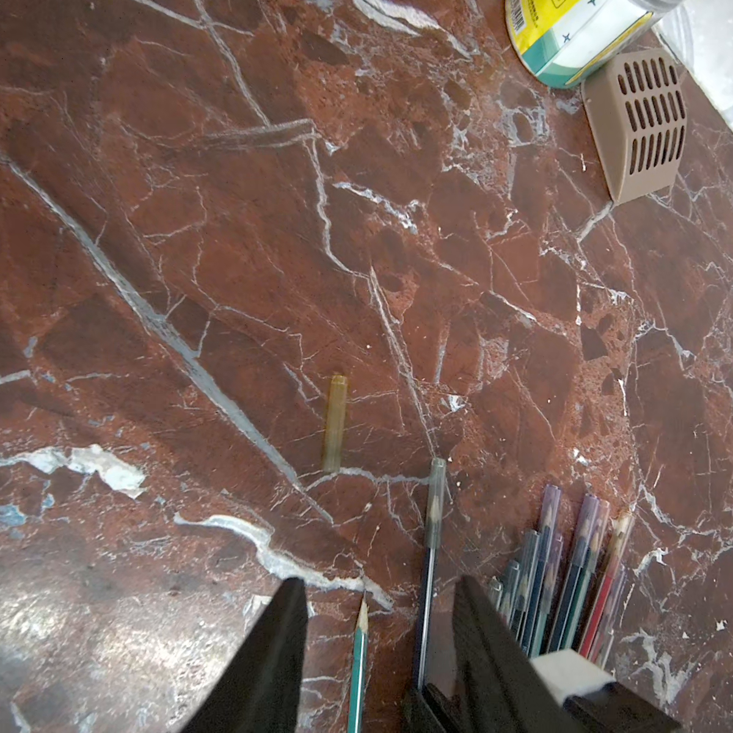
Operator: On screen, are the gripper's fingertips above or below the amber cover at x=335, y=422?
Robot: below
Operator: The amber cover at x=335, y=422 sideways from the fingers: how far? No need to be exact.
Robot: left by 2 centimeters
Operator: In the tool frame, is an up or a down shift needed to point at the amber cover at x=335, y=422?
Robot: down
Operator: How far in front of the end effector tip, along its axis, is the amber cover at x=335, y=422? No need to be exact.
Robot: 12 centimeters
